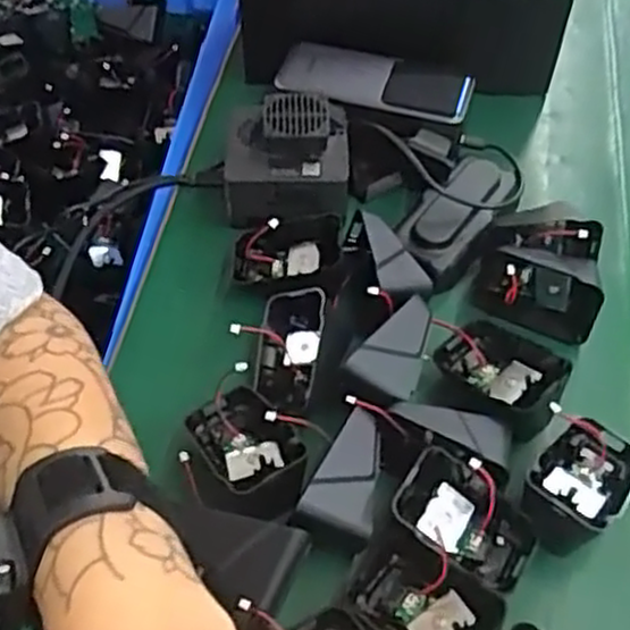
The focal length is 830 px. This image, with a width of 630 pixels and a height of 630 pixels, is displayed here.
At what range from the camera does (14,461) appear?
299mm

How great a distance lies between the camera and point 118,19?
0.871 meters

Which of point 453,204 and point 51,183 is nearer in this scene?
point 453,204

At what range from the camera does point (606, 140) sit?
1.986ft

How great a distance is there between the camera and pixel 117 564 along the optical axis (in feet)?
0.831

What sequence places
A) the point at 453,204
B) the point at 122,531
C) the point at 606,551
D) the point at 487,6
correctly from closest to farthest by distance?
1. the point at 122,531
2. the point at 606,551
3. the point at 453,204
4. the point at 487,6

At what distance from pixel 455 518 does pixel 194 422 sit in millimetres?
143

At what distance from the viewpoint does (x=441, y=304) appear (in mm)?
511

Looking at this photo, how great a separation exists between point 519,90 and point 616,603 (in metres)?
0.385

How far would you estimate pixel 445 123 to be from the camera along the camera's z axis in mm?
540

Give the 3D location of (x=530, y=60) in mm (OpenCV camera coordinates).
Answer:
(158, -186, 606)

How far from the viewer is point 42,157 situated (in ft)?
2.344

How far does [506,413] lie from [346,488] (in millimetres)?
95

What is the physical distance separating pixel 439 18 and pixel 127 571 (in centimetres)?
46.9

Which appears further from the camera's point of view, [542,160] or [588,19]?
[588,19]

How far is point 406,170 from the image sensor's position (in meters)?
0.561

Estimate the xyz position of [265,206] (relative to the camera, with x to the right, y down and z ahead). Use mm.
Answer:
(-32, -69, 525)

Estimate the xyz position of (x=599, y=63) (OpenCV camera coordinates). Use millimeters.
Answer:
(227, -201, 662)

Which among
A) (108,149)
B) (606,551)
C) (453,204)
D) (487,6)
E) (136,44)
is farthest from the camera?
(136,44)

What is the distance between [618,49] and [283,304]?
40.5cm

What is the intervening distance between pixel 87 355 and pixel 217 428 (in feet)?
0.363

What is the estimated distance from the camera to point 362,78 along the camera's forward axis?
1.843 feet

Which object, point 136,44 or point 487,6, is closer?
point 487,6
